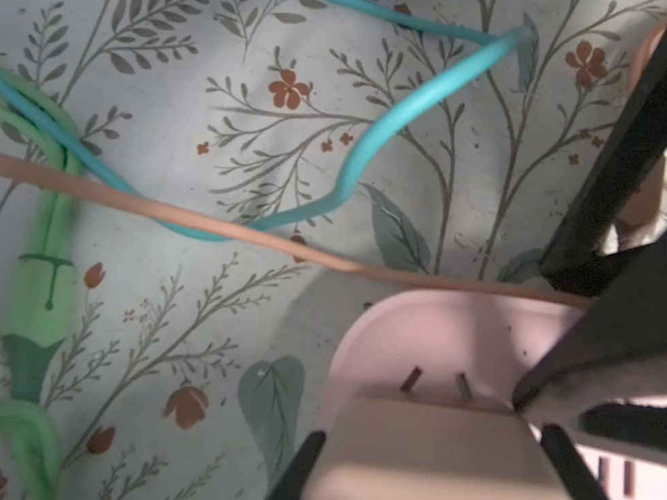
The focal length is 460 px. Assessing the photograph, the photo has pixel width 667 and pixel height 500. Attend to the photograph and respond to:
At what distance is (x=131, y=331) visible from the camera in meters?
0.16

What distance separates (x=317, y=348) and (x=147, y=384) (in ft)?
0.16

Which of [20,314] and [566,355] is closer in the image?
[566,355]

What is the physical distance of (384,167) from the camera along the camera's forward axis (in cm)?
15.2

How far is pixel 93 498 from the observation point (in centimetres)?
15.5

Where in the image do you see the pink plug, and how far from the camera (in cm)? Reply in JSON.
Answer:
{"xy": [435, 491], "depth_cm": 6.8}

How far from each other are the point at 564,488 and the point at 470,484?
20 mm

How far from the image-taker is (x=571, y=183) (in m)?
0.14

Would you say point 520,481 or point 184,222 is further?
point 184,222

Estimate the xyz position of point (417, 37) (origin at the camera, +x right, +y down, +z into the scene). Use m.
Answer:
(0.030, -0.071, 0.155)

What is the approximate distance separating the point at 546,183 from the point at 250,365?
0.11 m

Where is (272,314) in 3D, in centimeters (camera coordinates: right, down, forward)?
(-1.7, 1.8, 15.3)

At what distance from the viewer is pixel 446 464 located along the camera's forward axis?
72 millimetres

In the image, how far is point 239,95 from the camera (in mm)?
162

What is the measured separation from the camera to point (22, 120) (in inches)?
6.50

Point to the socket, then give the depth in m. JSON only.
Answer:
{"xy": [414, 343], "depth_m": 0.117}

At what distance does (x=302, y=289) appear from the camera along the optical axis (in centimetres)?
15.2

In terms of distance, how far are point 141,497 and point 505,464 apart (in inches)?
4.62
